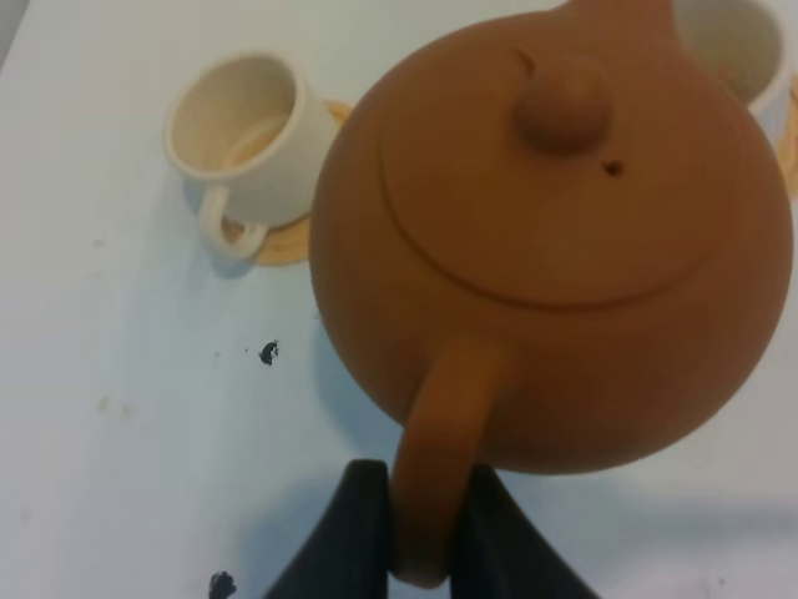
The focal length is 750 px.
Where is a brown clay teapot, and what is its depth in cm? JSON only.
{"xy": [575, 300], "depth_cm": 11.1}
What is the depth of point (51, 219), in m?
0.32
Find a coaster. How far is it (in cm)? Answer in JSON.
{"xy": [283, 248], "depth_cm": 27.5}
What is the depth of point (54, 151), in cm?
34.0
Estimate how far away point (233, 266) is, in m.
0.28
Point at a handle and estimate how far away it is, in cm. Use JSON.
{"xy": [245, 246], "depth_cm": 26.9}
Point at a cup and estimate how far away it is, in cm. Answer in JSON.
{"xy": [251, 131], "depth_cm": 29.3}
